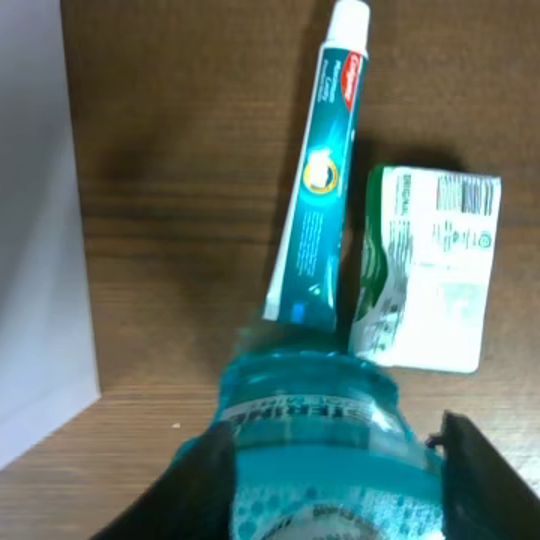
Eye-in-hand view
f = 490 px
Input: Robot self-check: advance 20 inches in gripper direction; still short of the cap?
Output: no
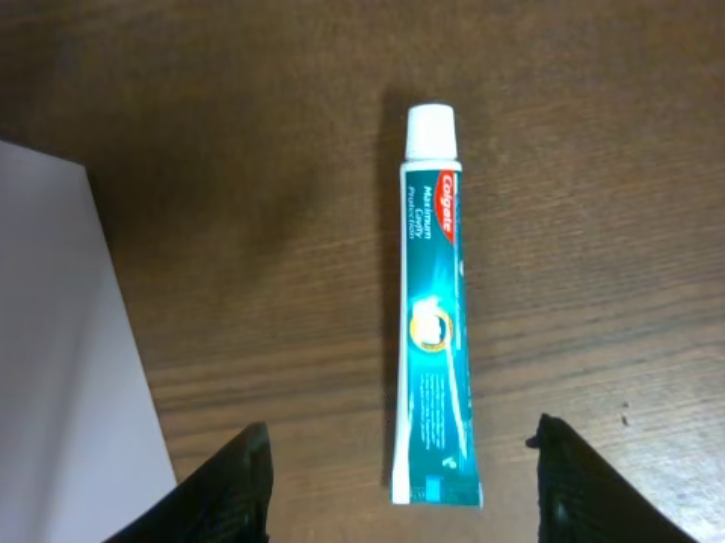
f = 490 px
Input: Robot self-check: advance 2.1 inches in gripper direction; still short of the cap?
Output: yes
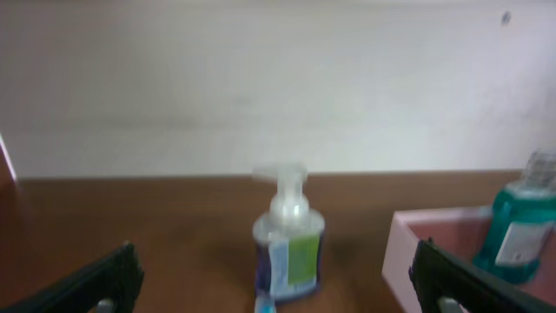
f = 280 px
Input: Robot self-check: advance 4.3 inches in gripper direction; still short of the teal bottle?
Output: yes
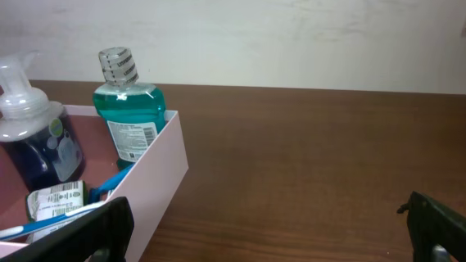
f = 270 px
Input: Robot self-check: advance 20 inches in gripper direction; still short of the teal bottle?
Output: no
